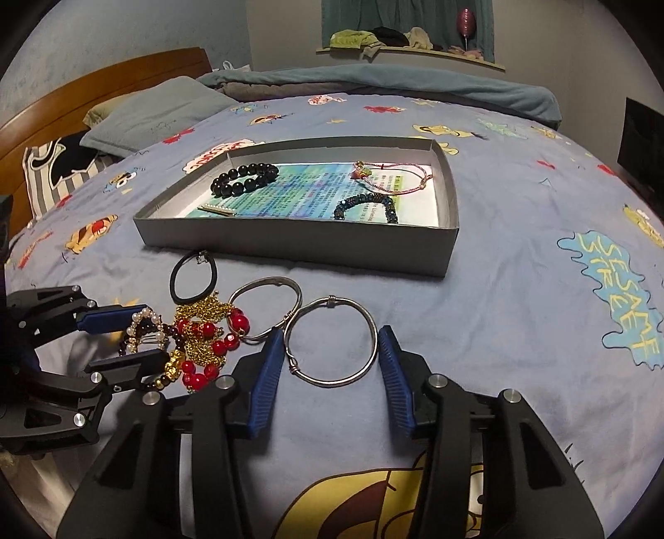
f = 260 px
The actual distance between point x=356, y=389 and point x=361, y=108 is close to 29.6 inches.
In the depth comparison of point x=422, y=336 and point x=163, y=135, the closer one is point x=422, y=336.
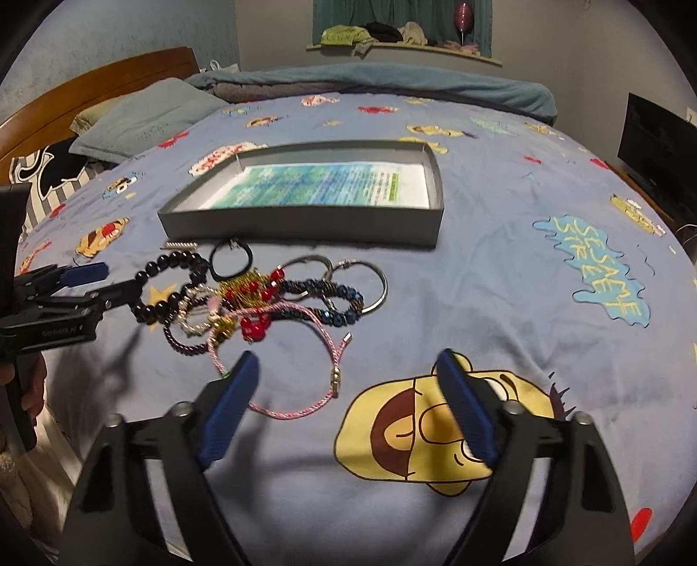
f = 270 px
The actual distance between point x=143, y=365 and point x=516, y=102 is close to 53.2 inches.
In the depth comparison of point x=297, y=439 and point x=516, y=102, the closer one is point x=297, y=439.
